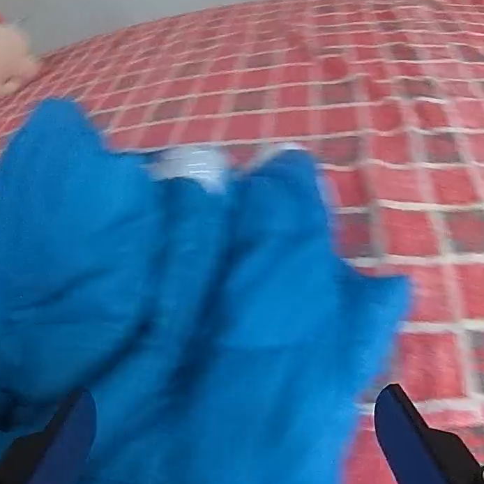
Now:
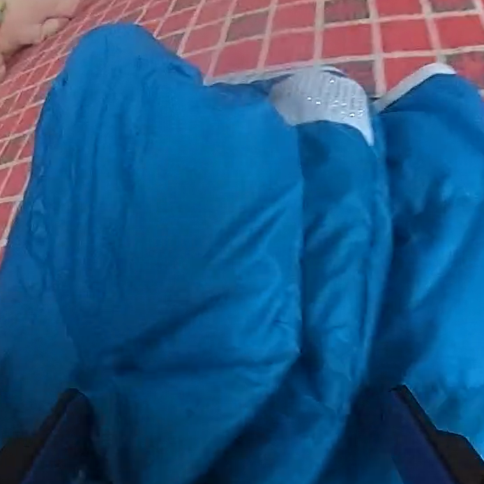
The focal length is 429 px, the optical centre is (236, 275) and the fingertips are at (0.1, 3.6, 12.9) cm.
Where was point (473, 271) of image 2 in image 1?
[272, 275]
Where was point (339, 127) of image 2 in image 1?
[187, 180]
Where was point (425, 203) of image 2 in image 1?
[252, 235]
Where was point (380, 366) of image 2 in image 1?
[202, 336]
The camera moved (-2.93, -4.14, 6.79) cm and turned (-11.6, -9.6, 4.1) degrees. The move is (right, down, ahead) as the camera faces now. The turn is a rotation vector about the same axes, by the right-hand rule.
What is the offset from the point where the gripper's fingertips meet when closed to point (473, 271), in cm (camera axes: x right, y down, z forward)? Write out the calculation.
Same point in image 1: (272, 275)
Lens distortion: too large to triangulate
Depth by eye ≈ 12.5 cm
Right of the camera ≈ 7.7 cm
Down from the camera ≈ -0.1 cm
Offset = (right, down, depth) − fingertips = (7.7, -0.1, 12.5) − (0.1, 3.6, 12.9) = (7.6, -3.7, -0.4) cm
If I closed now, would that point be between the fingertips? no
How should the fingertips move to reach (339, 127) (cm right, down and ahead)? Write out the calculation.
Same point in image 1: (187, 180)
Lens distortion: too large to triangulate
Depth by eye ≈ 14.2 cm
Right of the camera ≈ 3.6 cm
Down from the camera ≈ -5.2 cm
Offset = (right, down, depth) − fingertips = (3.6, -5.2, 14.2) − (0.1, 3.6, 12.9) = (3.5, -8.8, 1.3) cm
If I closed now, would that point be between the fingertips? no
